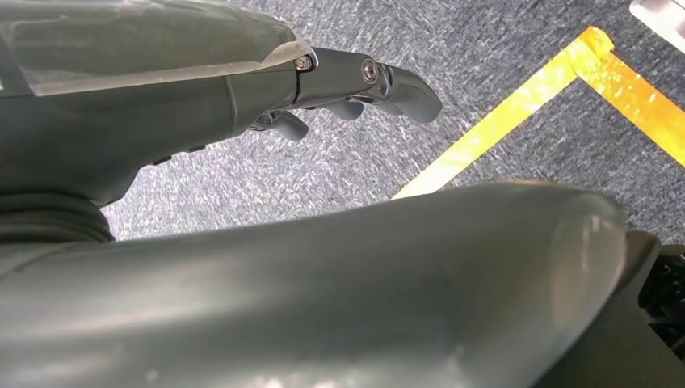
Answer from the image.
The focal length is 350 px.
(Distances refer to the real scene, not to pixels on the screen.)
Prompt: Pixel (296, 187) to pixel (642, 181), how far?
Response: Just about 60.5 centimetres.

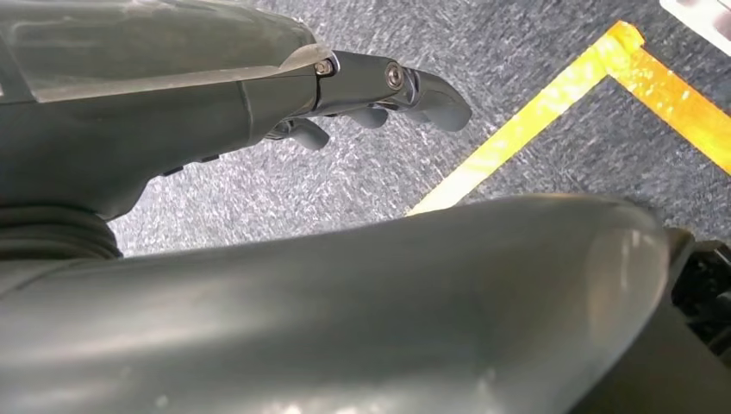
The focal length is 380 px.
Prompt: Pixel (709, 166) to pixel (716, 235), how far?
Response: Just about 8.2 centimetres.

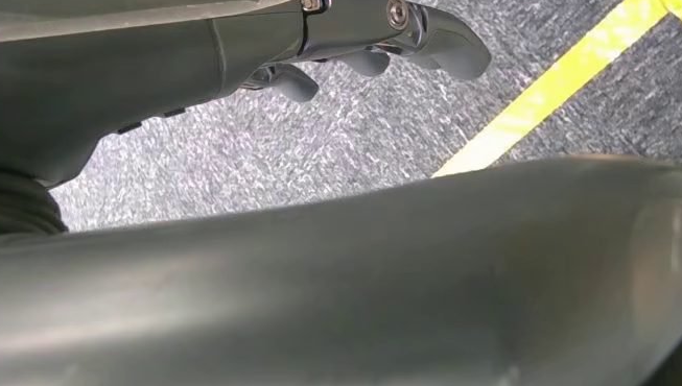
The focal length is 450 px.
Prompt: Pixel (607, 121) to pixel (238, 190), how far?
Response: Just about 66.7 centimetres.

